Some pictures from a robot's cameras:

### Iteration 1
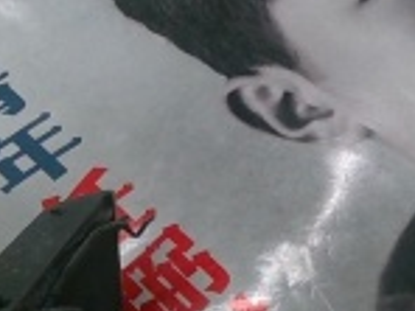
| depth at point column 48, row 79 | 13.8 centimeters |
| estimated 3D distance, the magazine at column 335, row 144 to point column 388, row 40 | 3.1 centimeters |

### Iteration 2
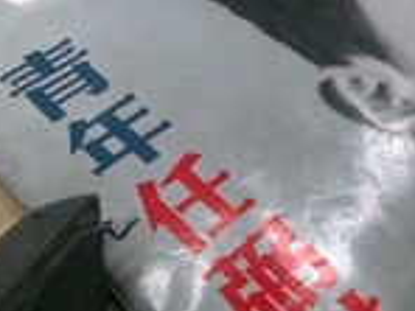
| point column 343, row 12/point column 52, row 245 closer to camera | Point column 52, row 245 |

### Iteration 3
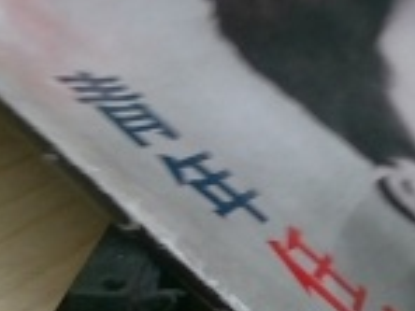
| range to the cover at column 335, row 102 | 12.4 centimeters |
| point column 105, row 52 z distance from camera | 11.2 centimeters |
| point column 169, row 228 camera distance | 7.9 centimeters |
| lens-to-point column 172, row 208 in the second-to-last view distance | 11.0 centimeters |
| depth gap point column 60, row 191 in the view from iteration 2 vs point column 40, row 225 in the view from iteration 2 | 3.0 centimeters |
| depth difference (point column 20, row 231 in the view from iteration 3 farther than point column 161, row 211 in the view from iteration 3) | 2.5 centimeters |
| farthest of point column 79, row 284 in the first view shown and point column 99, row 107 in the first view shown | Point column 99, row 107 in the first view shown |
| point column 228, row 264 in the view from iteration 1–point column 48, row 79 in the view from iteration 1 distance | 6.0 centimeters |
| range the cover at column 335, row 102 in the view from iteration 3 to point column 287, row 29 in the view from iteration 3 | 2.1 centimeters |
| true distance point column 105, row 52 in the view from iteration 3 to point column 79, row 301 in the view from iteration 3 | 5.5 centimeters |
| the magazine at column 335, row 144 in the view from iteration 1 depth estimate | 12.1 centimeters |
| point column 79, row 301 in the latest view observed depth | 6.8 centimeters |
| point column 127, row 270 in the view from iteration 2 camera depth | 10.4 centimeters |
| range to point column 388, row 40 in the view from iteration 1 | 13.5 centimeters |
